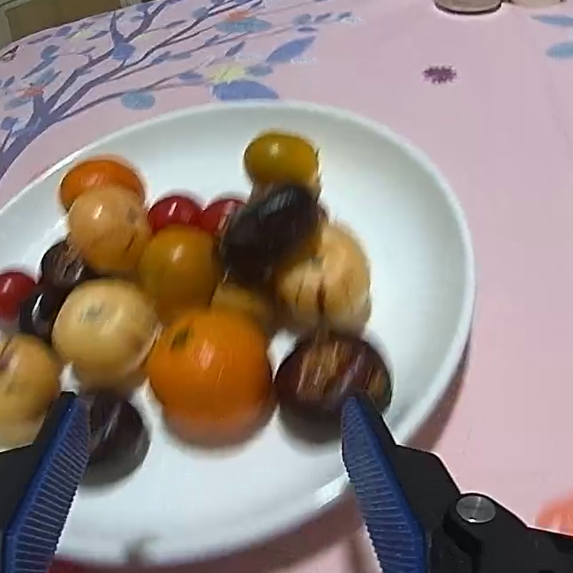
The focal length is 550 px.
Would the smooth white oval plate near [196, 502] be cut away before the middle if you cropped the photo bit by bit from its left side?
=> Yes.
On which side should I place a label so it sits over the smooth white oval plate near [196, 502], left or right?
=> Left.
